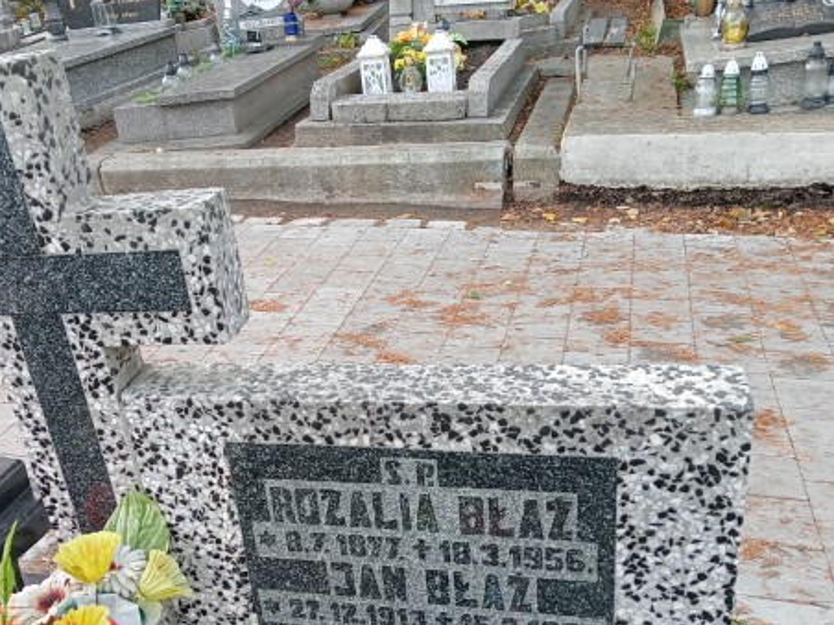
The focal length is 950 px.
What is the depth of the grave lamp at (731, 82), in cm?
480.0
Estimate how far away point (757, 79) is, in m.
4.737
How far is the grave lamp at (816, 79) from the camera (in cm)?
475.1
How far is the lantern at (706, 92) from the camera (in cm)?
480.0
